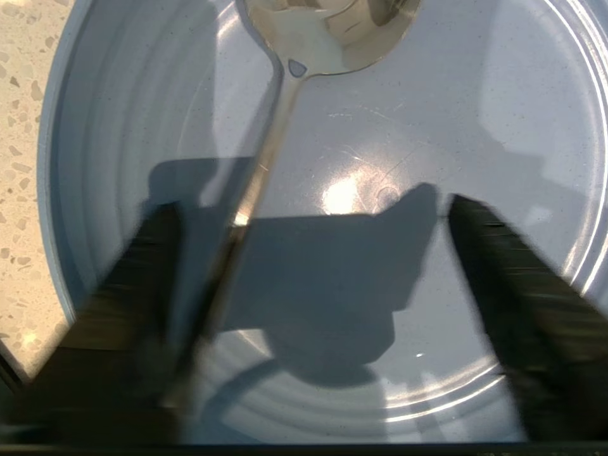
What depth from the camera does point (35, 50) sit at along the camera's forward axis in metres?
0.113

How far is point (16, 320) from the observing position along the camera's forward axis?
4.97 inches

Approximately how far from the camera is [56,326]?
0.423ft

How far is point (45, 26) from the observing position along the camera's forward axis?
0.367 ft

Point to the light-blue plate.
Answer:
(501, 126)

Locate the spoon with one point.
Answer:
(325,31)

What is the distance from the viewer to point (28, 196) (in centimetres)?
12.0

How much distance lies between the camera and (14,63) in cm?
11.2
